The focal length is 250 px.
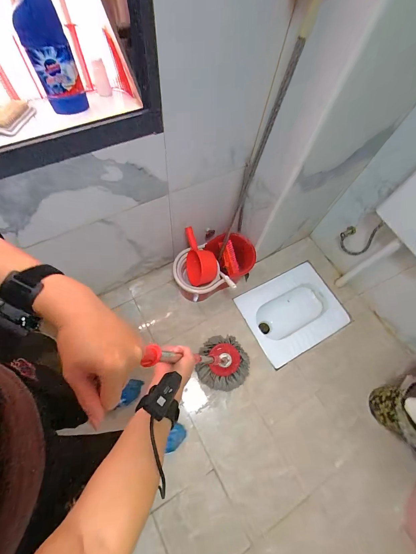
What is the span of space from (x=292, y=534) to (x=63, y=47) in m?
1.77

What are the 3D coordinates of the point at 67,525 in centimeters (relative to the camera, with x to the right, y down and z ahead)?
(-14.9, 26.4, 26.6)

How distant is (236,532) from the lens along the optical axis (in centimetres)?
97.7

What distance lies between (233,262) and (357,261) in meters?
0.66

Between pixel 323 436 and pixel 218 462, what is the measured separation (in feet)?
1.55

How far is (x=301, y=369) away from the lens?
126.2 cm

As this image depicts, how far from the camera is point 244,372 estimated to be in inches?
48.51

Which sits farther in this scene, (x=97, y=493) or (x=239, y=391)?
(x=239, y=391)

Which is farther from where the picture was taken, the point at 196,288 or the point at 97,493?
the point at 196,288

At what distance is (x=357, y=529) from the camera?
0.99 meters

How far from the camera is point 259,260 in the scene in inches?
60.25

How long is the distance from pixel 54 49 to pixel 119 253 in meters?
0.70

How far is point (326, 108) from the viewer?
771mm

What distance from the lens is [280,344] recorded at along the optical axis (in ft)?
4.49

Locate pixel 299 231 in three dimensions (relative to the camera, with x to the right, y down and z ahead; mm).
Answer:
(520, -260, 1422)

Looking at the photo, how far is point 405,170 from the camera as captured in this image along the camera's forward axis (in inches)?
38.73

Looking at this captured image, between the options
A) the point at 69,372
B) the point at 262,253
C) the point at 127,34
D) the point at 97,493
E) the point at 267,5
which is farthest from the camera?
the point at 262,253

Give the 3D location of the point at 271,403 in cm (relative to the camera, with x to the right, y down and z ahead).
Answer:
(29.2, 58.7, 115.9)

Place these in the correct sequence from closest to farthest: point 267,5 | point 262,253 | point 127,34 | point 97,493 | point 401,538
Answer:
point 97,493
point 127,34
point 267,5
point 401,538
point 262,253

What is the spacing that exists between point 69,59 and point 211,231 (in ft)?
2.83

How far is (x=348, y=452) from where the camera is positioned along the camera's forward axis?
1115 mm

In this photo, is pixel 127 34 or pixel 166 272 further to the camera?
pixel 166 272

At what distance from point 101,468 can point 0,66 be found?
94.9 centimetres
